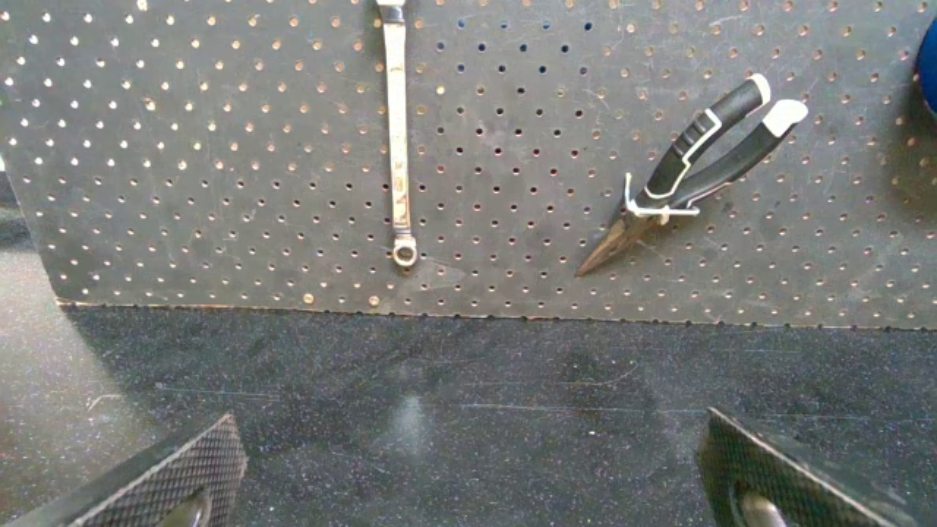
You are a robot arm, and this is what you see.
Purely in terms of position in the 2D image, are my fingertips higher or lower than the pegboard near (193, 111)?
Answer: In the 2D image, the fingertips appear lower than the pegboard near (193, 111).
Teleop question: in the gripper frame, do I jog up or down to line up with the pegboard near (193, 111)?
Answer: It's up.
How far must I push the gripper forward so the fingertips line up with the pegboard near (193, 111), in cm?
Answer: Around 25.0 cm forward.
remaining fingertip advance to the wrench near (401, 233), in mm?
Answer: 247 mm more.
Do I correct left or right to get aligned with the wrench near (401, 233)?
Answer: Hmm, left.
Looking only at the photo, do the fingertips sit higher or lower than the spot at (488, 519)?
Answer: In the photo, the fingertips appear higher than the spot at (488, 519).
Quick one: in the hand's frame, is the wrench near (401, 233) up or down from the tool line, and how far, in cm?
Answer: Shift 6.1 cm down.
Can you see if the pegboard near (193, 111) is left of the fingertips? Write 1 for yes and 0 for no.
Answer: 1
